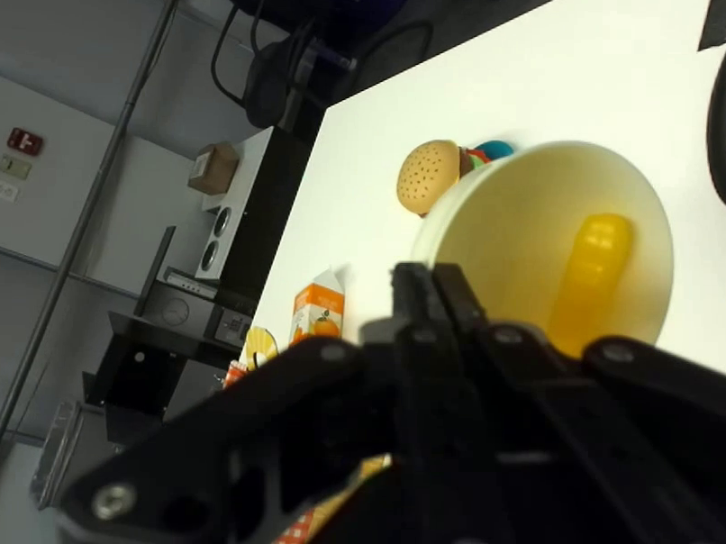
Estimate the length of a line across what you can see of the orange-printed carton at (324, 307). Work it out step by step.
Physical span ~ 5.2 cm
Edges: (294, 306), (343, 309)
Span in the image = sqrt((343 - 294)**2 + (309 - 306)**2) = 49 px
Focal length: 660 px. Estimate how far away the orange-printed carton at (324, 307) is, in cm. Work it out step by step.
Depth = focal length * physical span / span in the image = 660 * 5.2 / 49 = 70.0 cm
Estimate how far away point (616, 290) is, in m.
0.193
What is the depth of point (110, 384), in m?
2.378
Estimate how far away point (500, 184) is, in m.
0.183
